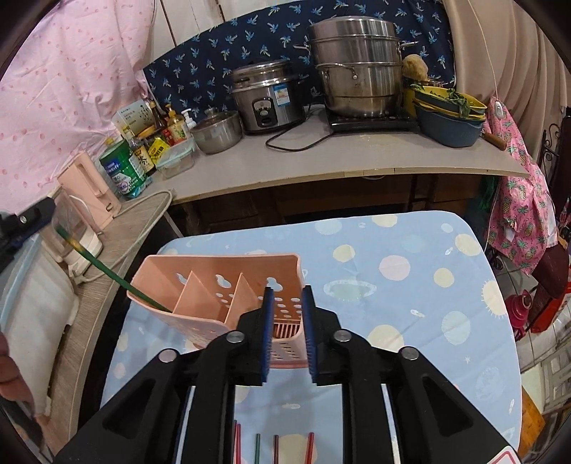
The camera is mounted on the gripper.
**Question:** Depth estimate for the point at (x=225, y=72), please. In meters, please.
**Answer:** The point at (x=225, y=72) sits about 0.75m away.

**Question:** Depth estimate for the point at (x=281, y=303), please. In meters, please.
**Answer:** The point at (x=281, y=303) sits about 0.24m away.

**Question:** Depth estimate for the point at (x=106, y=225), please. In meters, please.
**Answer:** The point at (x=106, y=225) sits about 0.52m away.

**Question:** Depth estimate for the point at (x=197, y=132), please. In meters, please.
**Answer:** The point at (x=197, y=132) sits about 0.65m away.

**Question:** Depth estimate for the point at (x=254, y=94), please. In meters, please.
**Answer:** The point at (x=254, y=94) sits about 0.60m away.

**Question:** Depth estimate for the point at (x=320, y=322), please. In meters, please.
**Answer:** The point at (x=320, y=322) sits about 0.09m away.

